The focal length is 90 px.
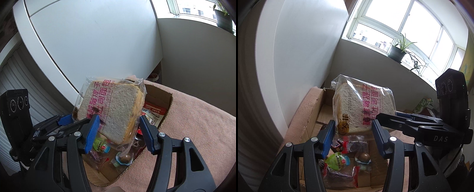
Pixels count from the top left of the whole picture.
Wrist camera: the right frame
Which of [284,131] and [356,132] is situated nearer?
[356,132]

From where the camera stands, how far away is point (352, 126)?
110mm

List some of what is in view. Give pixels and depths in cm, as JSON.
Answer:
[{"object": "green jelly cup", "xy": [338, 162], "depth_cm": 14.8}, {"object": "potted plant", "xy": [398, 51], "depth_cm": 63.5}, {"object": "round brown sweet", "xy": [365, 157], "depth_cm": 17.8}, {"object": "open cardboard box", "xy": [311, 118], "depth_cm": 18.8}, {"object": "green carton", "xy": [423, 105], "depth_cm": 89.2}]

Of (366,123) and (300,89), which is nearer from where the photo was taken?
(366,123)

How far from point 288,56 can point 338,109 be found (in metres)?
0.14

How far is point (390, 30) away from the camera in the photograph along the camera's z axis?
1.07 m

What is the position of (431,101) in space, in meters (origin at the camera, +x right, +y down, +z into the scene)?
(0.959, 0.040, 0.828)

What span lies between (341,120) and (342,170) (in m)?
0.12

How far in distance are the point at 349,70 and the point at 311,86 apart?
45.2cm

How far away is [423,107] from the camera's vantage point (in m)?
0.88

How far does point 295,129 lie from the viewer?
0.19 metres

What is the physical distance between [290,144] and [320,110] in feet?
0.68

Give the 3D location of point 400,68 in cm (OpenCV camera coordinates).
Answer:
(41.6, -27.0, 71.7)

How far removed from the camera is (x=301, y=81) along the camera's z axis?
0.24m

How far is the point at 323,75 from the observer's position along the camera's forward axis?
1.772ft

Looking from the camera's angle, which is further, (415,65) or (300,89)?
(415,65)

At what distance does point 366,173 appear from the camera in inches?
6.23

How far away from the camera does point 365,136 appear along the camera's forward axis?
125mm
